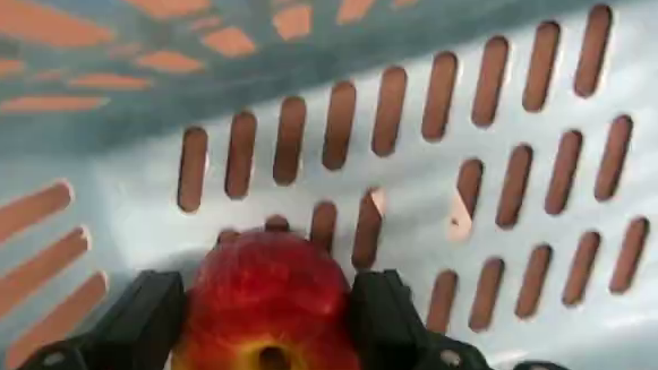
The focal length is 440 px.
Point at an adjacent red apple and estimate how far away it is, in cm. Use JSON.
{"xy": [264, 342], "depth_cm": 12.2}
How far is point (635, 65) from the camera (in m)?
0.18
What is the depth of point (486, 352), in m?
0.20
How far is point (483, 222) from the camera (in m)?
0.19
